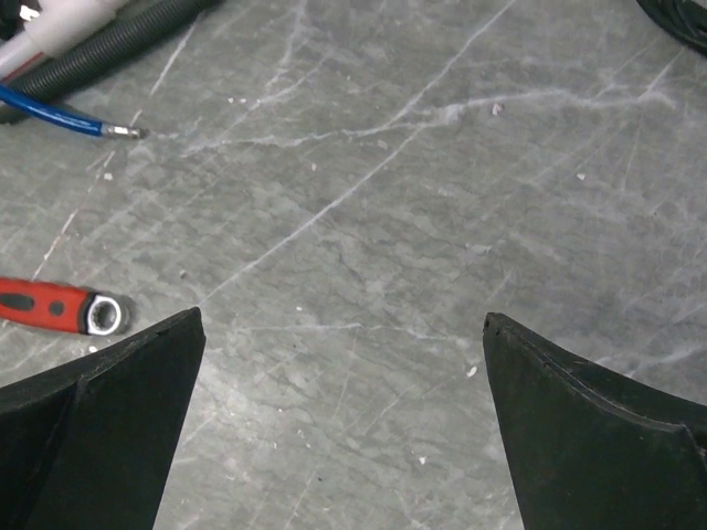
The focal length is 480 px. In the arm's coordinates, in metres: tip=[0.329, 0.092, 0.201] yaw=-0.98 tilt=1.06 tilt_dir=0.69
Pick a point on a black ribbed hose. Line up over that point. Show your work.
Black ribbed hose: pixel (127, 38)
Spot straight below the gripper: (404, 337)
Gap right in the image: about -0.221 m
Gap up in the image: about 0.246 m
Image right, in the arm's axes = (cos(yaw), sin(yaw)) = (cos(-0.98), sin(-0.98)) = (0.557, -0.830)
Image up, in the arm's axes = (-sin(yaw), cos(yaw)) = (0.830, 0.557)
Move = gap right * image right + gap up * image up = -0.221 * (0.557, -0.830) + 0.246 * (0.830, 0.557) = (0.081, 0.320) m
New position = tip + move = (0.329, 0.092) + (0.081, 0.320) = (0.410, 0.412) m
Distance to move = sqrt(0.081^2 + 0.320^2) = 0.330 m
Lined up to begin with (within 0.02 m)? 0.330 >= 0.02, so no
